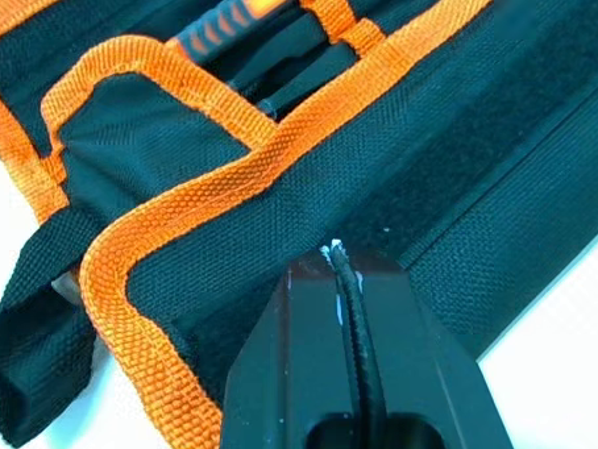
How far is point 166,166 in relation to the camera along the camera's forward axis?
11.4 cm

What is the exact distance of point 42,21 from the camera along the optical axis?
0.434 feet

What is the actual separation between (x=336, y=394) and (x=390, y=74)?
0.280 ft

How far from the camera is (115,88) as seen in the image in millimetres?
129

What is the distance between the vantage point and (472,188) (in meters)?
0.110

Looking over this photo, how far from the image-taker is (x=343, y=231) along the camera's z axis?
0.106 meters

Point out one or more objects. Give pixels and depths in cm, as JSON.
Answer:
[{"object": "black strap", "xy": [34, 335], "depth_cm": 10.5}]

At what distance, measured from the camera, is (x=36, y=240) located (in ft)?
0.369

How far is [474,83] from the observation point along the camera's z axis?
4.74 inches

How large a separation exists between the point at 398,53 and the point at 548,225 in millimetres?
53

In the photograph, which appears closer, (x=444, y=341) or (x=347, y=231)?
(x=444, y=341)

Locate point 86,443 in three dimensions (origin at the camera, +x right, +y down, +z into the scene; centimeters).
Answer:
(-4.2, 4.3, 9.9)

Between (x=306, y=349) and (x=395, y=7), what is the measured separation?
10.7cm

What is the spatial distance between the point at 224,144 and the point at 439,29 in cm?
6.1

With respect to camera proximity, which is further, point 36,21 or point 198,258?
point 36,21

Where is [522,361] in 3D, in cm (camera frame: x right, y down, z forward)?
(4.3, 2.6, 9.9)

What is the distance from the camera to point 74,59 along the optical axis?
129mm

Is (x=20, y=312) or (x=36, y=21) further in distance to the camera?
(x=36, y=21)
